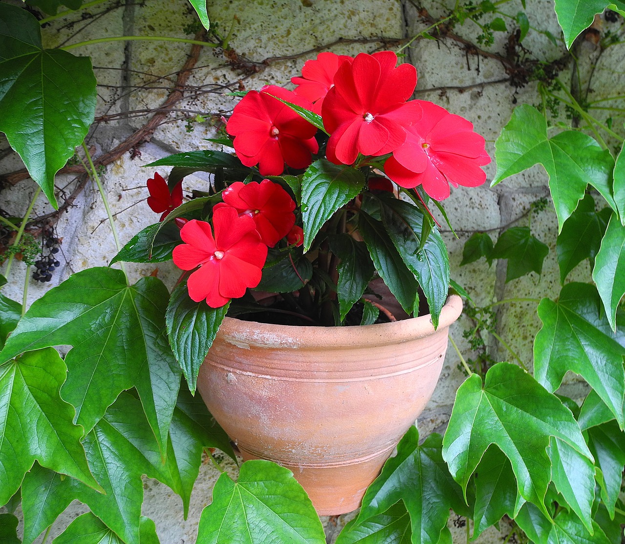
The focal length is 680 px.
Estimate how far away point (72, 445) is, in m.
0.62
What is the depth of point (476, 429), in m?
0.69
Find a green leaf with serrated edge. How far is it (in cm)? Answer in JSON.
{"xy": [509, 429], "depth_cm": 68.9}
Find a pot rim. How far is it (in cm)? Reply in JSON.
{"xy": [341, 332], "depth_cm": 60.9}
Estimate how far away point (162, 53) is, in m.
0.84
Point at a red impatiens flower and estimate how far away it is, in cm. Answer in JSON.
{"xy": [368, 107], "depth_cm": 56.4}
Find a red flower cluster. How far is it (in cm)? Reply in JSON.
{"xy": [234, 240], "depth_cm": 59.4}
